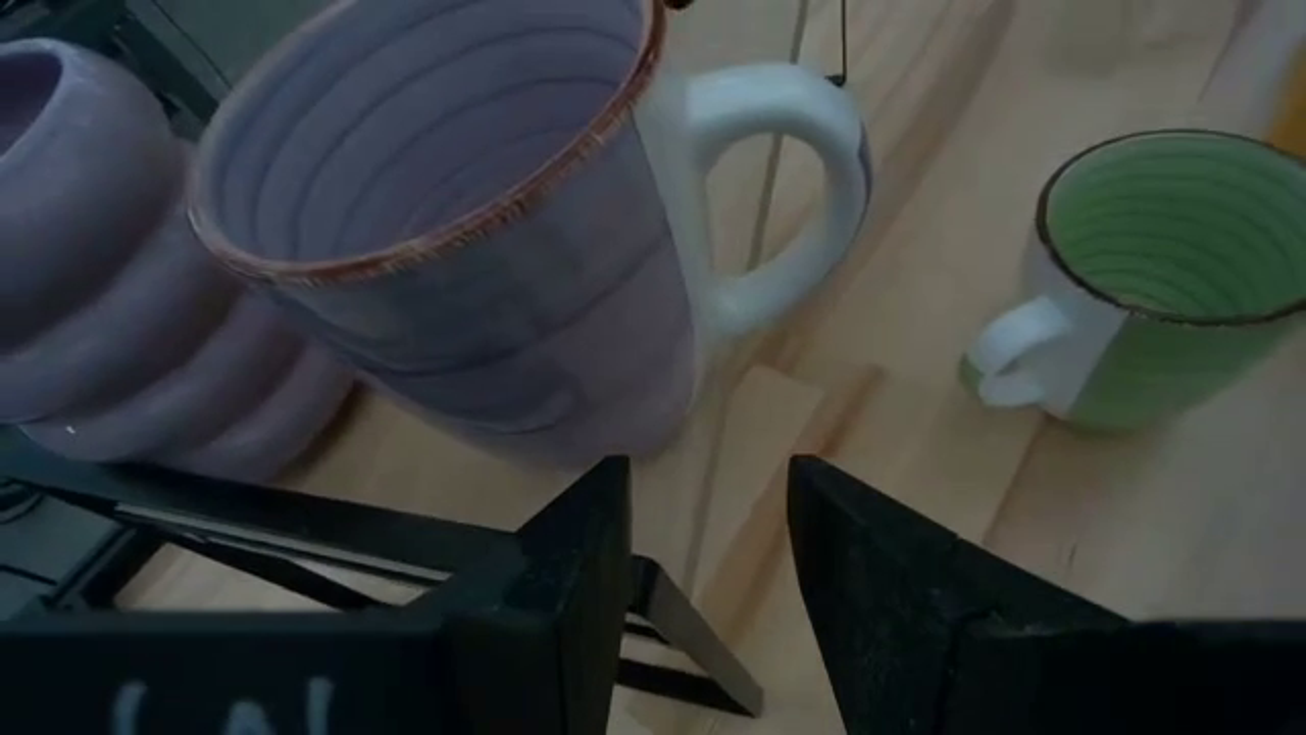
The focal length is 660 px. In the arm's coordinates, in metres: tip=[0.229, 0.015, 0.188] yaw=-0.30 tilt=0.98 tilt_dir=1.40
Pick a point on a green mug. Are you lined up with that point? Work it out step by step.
Green mug: at (1168, 248)
Going straight down, the gripper lands at: (778, 698)
Gap right in the picture ≈ 0.171 m
Gap up in the picture ≈ 0.141 m
Picture right, in the arm's axes = (cos(yaw), sin(yaw)) = (cos(-0.30), sin(-0.30)) = (0.955, -0.296)
Picture up, in the arm's axes = (-sin(yaw), cos(yaw)) = (0.296, 0.955)
Move = gap right × picture right + gap up × picture up = 0.171 × (0.955, -0.296) + 0.141 × (0.296, 0.955) = (0.205, 0.084) m
Goal = tip + move = (0.229, 0.015) + (0.205, 0.084) = (0.434, 0.099) m
Length of the move = √(0.205² + 0.084²) = 0.222 m
Lined up (within 0.02 m)? 0.222 ≥ 0.02, so no
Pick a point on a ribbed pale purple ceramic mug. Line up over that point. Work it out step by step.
Ribbed pale purple ceramic mug: at (460, 150)
Going straight down, the gripper lands at: (778, 698)
Gap right in the picture ≈ -0.053 m
Gap up in the picture ≈ 0.082 m
Picture right, in the arm's axes = (cos(yaw), sin(yaw)) = (cos(-0.30), sin(-0.30)) = (0.955, -0.296)
Picture up, in the arm's axes = (-sin(yaw), cos(yaw)) = (0.296, 0.955)
Move = gap right × picture right + gap up × picture up = -0.053 × (0.955, -0.296) + 0.082 × (0.296, 0.955) = (-0.026, 0.094) m
Goal = tip + move = (0.229, 0.015) + (-0.026, 0.094) = (0.203, 0.109) m
Length of the move = √((-0.026)² + 0.094²) = 0.098 m
Already lined up (within 0.02 m)? 0.098 ≥ 0.02, so no
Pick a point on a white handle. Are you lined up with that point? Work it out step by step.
White handle: at (1031, 325)
Going straight down, the gripper lands at: (778, 698)
Gap right in the picture ≈ 0.104 m
Gap up in the picture ≈ 0.100 m
Picture right, in the arm's axes = (cos(yaw), sin(yaw)) = (cos(-0.30), sin(-0.30)) = (0.955, -0.296)
Picture up, in the arm's axes = (-sin(yaw), cos(yaw)) = (0.296, 0.955)
Move = gap right × picture right + gap up × picture up = 0.104 × (0.955, -0.296) + 0.100 × (0.296, 0.955) = (0.129, 0.065) m
Goal = tip + move = (0.229, 0.015) + (0.129, 0.065) = (0.358, 0.080) m
Length of the move = √(0.129² + 0.065²) = 0.144 m
Lined up (within 0.02 m)? 0.144 ≥ 0.02, so no
